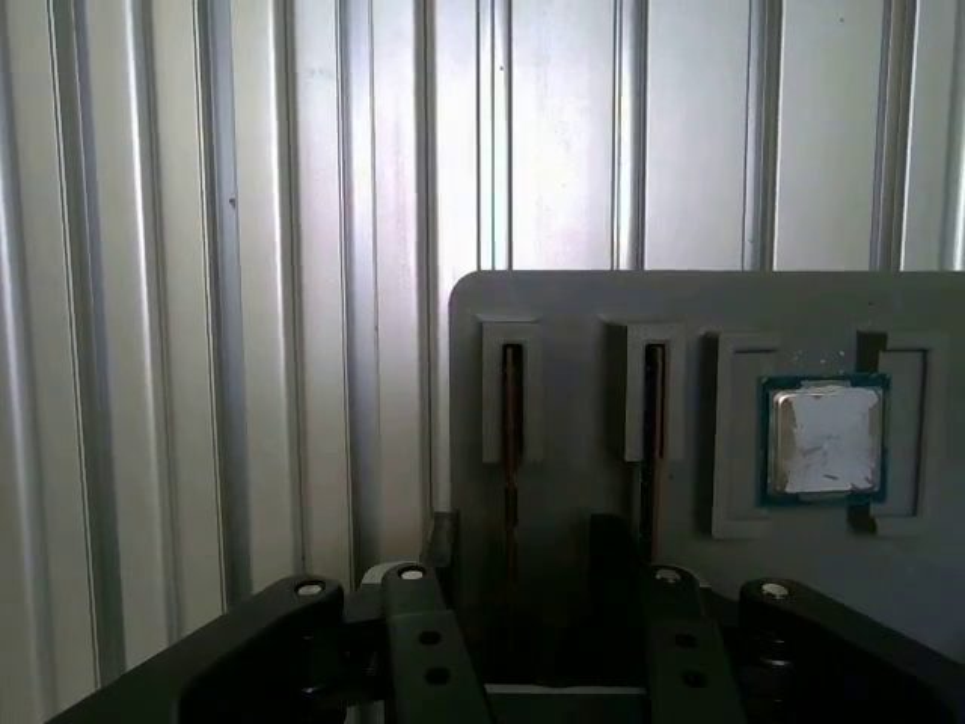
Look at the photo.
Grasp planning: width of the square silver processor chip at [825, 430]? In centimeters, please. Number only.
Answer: 3.2
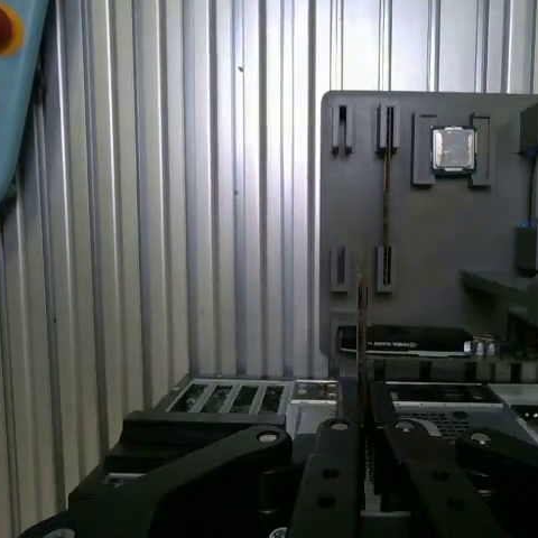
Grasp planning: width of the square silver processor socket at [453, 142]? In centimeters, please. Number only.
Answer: 3.2
